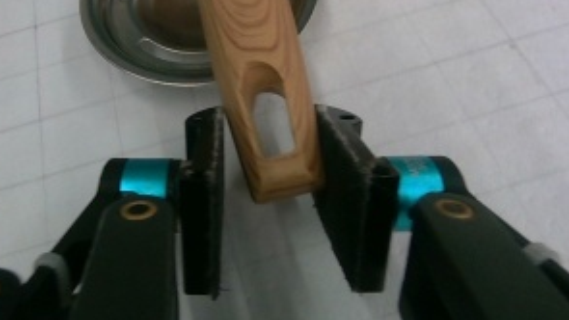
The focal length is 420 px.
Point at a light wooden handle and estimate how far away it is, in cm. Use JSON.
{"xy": [249, 27], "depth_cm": 9.6}
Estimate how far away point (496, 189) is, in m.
0.104
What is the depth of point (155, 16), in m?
0.129
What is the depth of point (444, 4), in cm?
13.1
